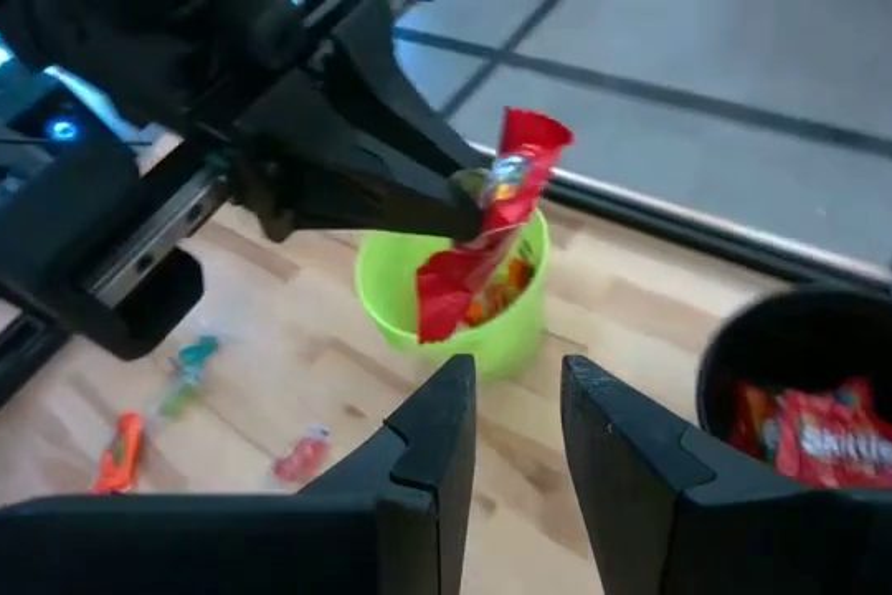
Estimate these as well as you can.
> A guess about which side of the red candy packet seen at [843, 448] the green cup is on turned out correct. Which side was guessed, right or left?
Left
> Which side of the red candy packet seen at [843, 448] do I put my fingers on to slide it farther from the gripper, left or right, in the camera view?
Left
